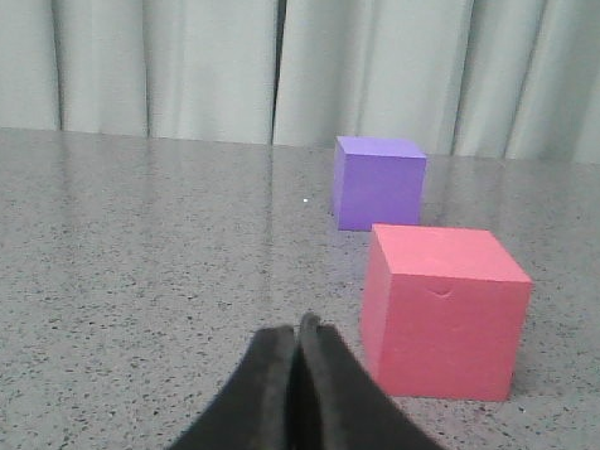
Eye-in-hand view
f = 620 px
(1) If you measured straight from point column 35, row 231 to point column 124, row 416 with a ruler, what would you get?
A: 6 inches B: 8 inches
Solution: B
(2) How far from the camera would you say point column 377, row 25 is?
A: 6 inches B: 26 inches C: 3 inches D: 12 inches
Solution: B
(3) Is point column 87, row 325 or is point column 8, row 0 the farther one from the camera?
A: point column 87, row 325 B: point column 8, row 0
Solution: B
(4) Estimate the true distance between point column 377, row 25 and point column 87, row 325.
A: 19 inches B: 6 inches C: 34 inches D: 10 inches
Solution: A
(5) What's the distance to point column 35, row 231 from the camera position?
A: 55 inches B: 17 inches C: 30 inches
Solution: B
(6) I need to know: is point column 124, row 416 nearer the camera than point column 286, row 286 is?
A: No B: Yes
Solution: B
